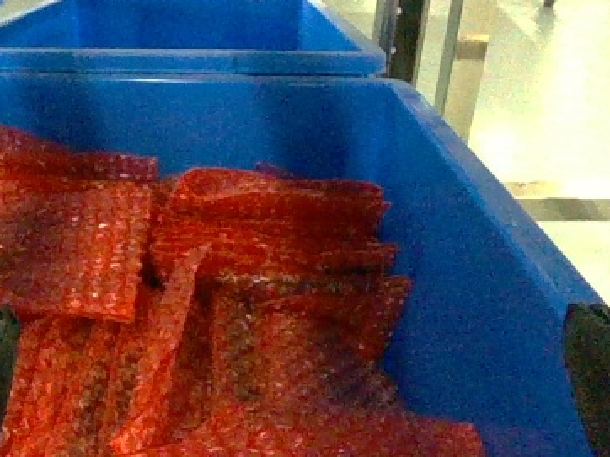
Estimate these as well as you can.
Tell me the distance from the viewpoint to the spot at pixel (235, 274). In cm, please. 39
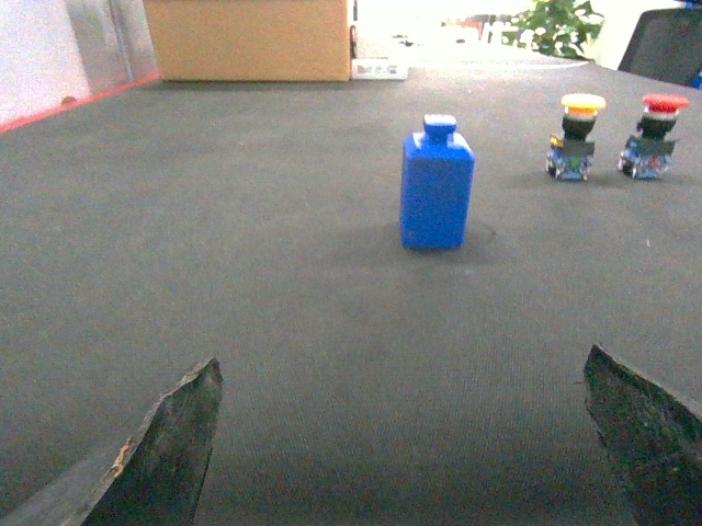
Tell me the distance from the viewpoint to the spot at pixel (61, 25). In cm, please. 85
